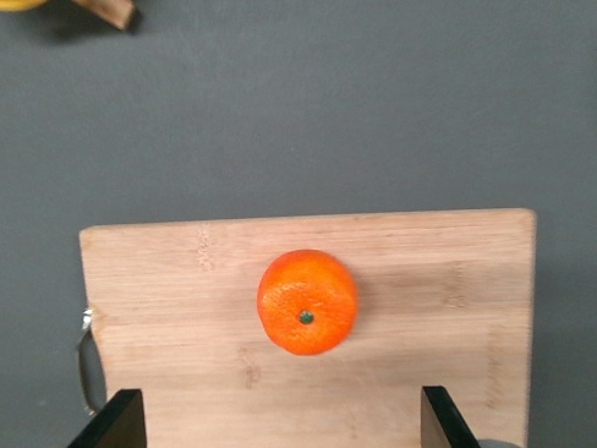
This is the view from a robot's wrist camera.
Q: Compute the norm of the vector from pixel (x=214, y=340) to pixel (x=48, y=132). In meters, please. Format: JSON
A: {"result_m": 0.197}
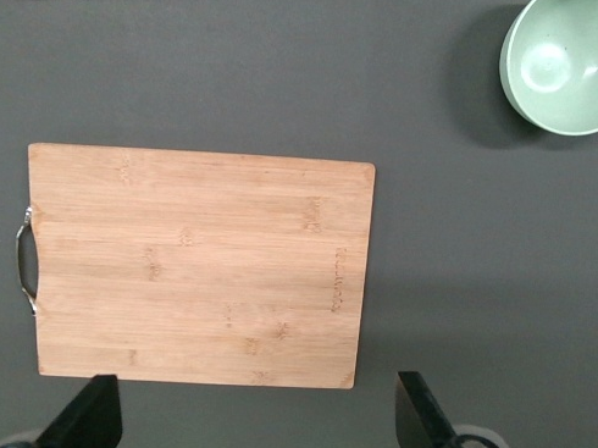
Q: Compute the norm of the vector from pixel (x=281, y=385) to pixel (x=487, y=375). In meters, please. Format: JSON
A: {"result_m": 0.228}
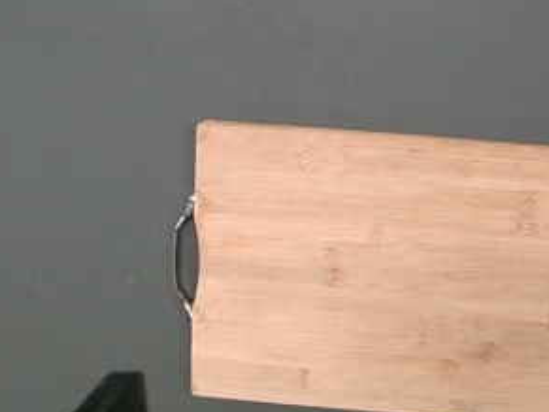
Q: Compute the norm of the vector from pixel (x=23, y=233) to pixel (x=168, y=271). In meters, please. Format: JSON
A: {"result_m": 0.128}
